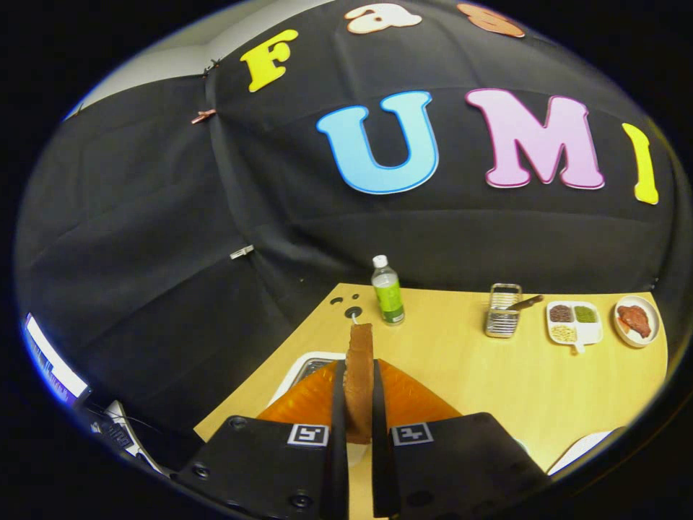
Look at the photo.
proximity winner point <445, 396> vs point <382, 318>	Point <445, 396>
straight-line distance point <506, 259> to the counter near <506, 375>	36.6 cm
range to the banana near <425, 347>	No banana visible
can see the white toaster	False
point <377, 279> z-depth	55.1 cm
